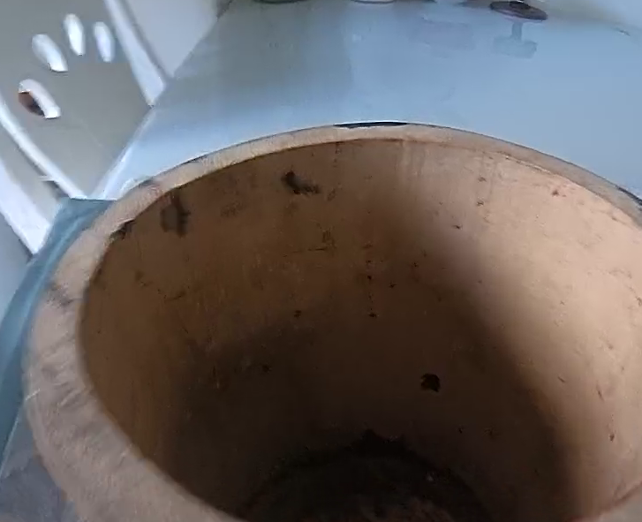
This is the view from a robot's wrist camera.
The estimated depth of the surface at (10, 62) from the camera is 39.2 cm.
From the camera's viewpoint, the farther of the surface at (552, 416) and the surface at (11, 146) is the surface at (11, 146).
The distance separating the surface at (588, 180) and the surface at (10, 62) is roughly 46.7 cm.
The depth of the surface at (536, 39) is 66.3 cm.
